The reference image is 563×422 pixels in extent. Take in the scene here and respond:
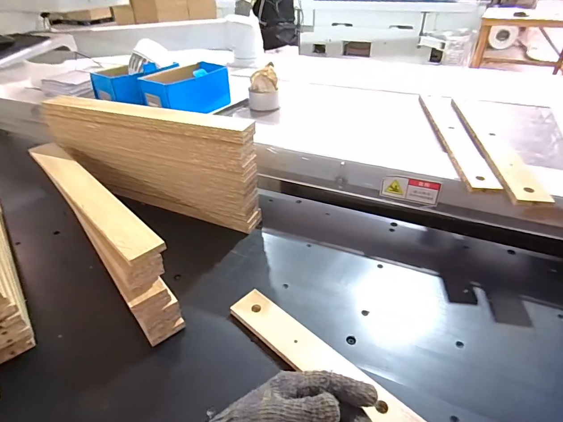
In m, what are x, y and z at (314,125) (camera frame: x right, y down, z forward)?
(0.085, -0.222, 0.907)

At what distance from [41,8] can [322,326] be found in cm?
125.7

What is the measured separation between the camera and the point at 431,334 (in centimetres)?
49.6

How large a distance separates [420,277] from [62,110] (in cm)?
78.6

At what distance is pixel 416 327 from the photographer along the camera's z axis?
50.6 cm

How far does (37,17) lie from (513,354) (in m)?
1.455

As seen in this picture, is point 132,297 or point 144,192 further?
point 144,192

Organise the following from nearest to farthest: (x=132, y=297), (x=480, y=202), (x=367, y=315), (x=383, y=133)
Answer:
(x=132, y=297) → (x=367, y=315) → (x=480, y=202) → (x=383, y=133)

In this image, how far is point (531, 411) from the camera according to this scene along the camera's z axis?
403 mm

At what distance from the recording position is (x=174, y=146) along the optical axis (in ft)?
2.169

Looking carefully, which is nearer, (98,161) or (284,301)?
(284,301)

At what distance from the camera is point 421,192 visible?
632 mm

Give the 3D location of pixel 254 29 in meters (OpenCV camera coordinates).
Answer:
(-0.097, -0.642, 1.235)

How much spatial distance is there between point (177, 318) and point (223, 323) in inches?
2.60

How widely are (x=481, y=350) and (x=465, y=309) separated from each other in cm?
6.8

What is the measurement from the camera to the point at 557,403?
1.339ft

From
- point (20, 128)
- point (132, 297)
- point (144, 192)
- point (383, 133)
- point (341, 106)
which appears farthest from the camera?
point (20, 128)

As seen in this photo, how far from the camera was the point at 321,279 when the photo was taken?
0.586m

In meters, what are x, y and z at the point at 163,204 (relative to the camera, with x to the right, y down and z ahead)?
(-0.255, -0.015, 0.758)

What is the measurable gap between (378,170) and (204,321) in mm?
399

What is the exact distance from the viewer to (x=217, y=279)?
55.9 centimetres

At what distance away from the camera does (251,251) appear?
0.640 metres

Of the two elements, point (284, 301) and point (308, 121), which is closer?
point (284, 301)
